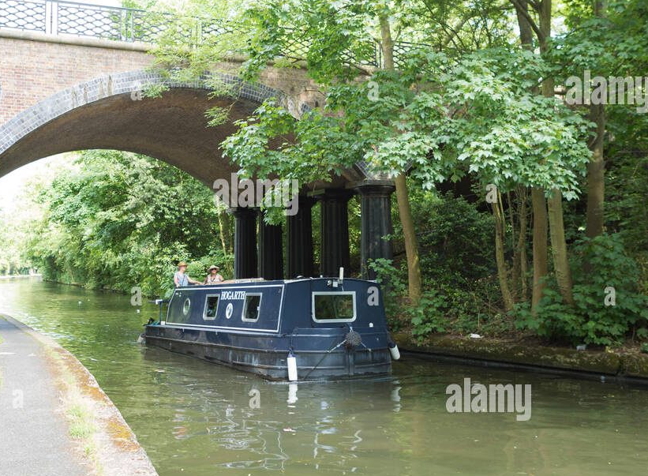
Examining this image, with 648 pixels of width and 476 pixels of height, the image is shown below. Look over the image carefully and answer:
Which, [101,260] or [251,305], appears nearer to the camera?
[251,305]

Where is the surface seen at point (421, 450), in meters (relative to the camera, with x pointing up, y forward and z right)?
(-1.97, 6.59, 0.89)

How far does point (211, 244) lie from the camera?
2880 centimetres

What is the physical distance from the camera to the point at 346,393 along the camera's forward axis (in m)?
9.53

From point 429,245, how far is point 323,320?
637 cm

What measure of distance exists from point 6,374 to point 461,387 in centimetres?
613

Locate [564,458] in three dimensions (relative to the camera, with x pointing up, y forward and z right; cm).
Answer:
(-195, 642, 212)

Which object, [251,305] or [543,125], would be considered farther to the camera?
[251,305]

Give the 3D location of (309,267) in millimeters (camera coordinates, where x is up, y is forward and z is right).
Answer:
(-937, 21790, -466)

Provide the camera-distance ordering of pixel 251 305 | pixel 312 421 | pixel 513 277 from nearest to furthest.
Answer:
pixel 312 421, pixel 251 305, pixel 513 277

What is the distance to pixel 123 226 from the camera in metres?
27.3

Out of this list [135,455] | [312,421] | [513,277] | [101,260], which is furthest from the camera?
[101,260]

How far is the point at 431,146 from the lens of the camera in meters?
9.15

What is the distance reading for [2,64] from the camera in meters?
12.3

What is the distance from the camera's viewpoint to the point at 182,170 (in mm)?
22903

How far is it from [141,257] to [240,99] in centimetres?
1365

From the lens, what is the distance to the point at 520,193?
13315mm

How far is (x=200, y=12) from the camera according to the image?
15123mm

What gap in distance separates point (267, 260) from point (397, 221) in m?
4.87

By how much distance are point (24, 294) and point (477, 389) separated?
1440 inches

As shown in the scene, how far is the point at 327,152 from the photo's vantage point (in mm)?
10772

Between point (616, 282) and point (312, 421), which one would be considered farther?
point (616, 282)

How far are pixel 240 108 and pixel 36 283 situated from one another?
59.3m
